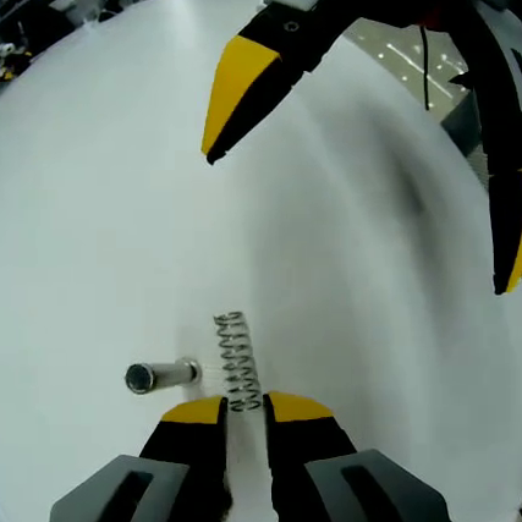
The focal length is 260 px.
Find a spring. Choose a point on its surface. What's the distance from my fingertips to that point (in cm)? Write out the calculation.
Where the fingertips would meet: at (247, 395), depth ≈ 11.6 cm
Spring: at (242, 386), depth ≈ 12.7 cm
Forward = object depth - fingertip depth = 12.7 - 11.6 = 1.1 cm
Right of the fingertips ≈ -0.2 cm
Down from the fingertips ≈ 0.0 cm
Distance = sqrt(forward^2 + right^2 + down^2) = sqrt(1.1^2 + (-0.2)^2 + 0.0^2) = 1.1 cm
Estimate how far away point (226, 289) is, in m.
0.15
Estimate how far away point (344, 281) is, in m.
0.14
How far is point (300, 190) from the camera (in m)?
0.16
